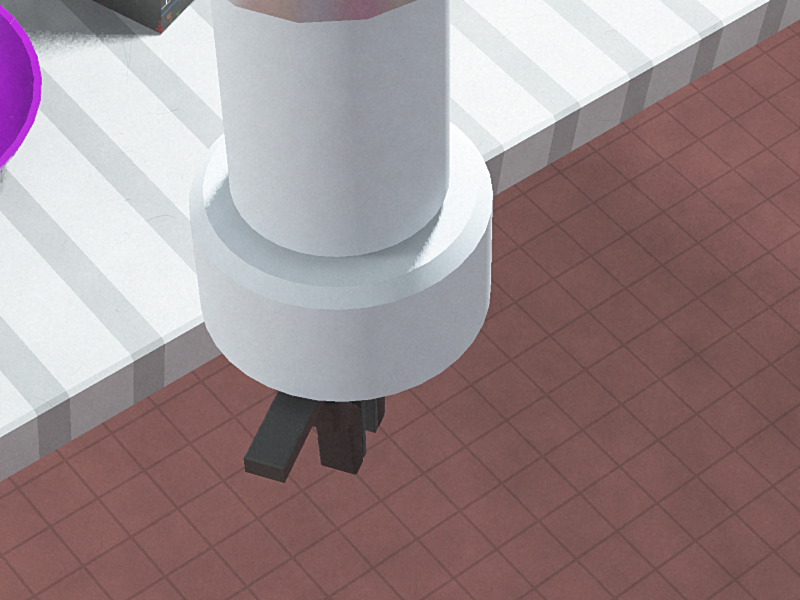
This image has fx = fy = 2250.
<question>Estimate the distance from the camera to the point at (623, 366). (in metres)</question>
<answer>1.867 m</answer>
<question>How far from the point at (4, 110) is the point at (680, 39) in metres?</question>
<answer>0.280 m</answer>
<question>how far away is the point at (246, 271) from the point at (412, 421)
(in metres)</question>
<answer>1.321 m</answer>
